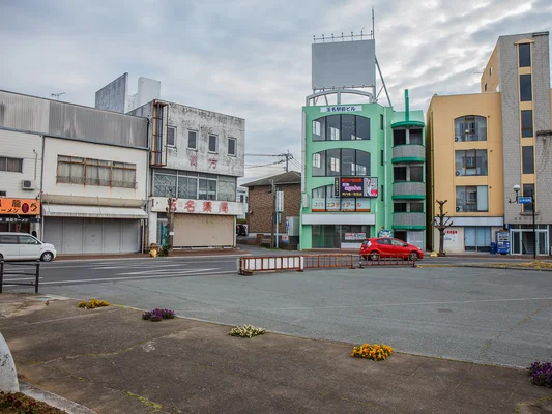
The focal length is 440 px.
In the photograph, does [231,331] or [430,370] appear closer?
[430,370]

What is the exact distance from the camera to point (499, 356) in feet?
23.7

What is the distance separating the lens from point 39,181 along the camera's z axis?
96.7 feet

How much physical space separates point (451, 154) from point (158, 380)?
42250mm

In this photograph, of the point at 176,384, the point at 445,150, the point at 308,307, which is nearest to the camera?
the point at 176,384

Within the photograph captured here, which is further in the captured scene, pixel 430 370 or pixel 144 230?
pixel 144 230

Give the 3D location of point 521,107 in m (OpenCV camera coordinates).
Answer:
(23.03, -9.38, 40.71)

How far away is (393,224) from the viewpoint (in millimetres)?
43747

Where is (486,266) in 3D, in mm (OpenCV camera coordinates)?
(11566, 3276, 23917)

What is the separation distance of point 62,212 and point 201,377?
27.0 meters

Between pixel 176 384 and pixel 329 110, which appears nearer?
pixel 176 384

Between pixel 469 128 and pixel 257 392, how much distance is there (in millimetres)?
43124

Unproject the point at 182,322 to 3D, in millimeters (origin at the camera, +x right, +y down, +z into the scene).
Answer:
(-1963, 2435, 9312)

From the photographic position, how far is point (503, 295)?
14.0 metres

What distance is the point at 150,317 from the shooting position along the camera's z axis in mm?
9430

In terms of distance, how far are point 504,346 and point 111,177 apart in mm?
30629

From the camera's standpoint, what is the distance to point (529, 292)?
1472 cm

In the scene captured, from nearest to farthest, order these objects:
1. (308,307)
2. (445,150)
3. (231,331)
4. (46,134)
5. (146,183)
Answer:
(231,331)
(308,307)
(46,134)
(146,183)
(445,150)

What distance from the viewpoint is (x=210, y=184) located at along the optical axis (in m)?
39.6

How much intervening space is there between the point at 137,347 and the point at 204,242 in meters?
31.8

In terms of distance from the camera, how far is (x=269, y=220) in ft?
168

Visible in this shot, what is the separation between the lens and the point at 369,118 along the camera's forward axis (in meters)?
43.5

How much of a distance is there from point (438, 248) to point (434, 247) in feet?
3.09
